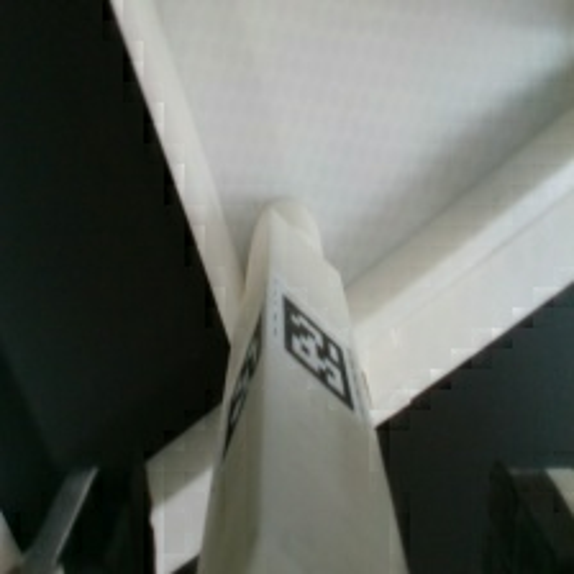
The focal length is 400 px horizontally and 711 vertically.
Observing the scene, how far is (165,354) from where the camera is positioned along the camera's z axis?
0.642 feet

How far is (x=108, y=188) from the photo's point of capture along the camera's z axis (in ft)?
0.587

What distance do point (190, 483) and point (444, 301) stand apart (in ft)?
0.382

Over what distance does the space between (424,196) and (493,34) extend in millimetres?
46

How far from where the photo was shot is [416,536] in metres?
0.221

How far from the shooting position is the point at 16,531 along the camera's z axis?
0.700ft

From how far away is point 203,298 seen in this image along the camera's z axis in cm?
19.0

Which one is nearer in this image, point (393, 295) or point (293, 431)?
point (293, 431)

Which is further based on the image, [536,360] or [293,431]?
[536,360]

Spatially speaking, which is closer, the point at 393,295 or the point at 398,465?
the point at 393,295

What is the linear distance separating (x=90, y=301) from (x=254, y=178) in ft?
0.274

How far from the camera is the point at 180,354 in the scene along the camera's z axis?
0.196 meters

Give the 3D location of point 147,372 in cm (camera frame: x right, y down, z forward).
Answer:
(-7.0, 2.5, 19.7)

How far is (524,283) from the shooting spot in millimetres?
163

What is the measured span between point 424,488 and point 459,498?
0.020 m

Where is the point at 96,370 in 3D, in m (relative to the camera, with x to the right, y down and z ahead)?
(-0.094, 0.024, 0.196)

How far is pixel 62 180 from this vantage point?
0.583ft

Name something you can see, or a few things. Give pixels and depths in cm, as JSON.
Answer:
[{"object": "leg", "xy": [308, 411], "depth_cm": 8.7}, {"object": "rimmed tabletop", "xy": [308, 129], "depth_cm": 17.6}]
